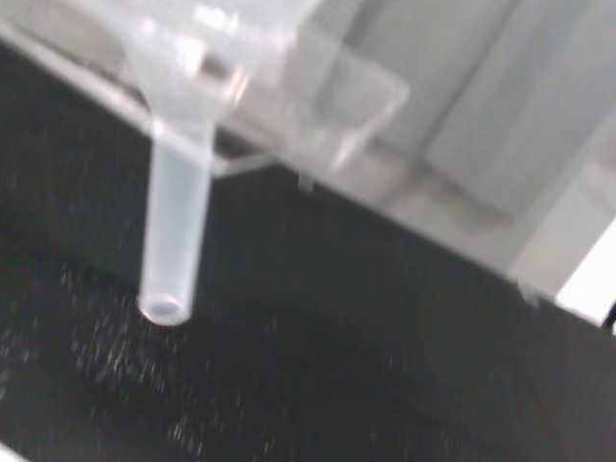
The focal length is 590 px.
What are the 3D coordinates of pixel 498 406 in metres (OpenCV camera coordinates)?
(0.138, 0.128, 0.434)

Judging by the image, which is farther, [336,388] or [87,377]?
[336,388]

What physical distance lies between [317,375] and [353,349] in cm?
5.1

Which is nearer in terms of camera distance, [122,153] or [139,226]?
[139,226]

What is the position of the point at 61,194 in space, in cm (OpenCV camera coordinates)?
(-15.8, -2.3, 38.3)

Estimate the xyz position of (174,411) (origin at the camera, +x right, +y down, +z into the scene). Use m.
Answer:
(-0.063, 0.084, 0.279)

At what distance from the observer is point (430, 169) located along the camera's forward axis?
1.035 m

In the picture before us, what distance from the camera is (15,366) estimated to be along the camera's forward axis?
0.256m

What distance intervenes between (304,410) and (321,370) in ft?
0.134

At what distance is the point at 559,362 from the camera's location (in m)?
0.557

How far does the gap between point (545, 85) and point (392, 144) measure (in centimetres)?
25.4

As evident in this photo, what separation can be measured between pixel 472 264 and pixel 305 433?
0.407 m

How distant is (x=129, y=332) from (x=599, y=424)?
392 millimetres

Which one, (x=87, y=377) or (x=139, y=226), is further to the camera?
(x=139, y=226)

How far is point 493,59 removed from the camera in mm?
924

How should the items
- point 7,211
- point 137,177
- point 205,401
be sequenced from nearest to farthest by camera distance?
1. point 205,401
2. point 7,211
3. point 137,177

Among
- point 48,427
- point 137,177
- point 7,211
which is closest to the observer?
point 48,427

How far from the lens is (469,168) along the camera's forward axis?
1.024m

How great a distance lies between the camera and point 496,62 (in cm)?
92.6

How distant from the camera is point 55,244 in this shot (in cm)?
33.9

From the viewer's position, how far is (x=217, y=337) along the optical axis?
1.114ft

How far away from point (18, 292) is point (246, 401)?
0.411 feet

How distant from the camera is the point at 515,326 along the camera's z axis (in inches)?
22.71
